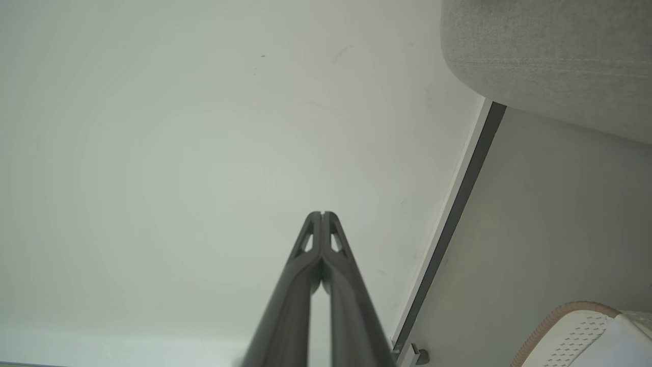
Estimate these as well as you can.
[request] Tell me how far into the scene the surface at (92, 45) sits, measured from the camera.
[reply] 49.1 cm
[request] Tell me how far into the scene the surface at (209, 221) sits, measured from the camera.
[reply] 71.7 cm
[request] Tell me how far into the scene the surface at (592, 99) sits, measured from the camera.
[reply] 16.9 cm
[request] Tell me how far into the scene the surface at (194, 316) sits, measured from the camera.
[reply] 90.7 cm
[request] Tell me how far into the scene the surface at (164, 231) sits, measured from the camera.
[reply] 72.4 cm
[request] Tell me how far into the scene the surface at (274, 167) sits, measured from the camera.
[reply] 64.9 cm
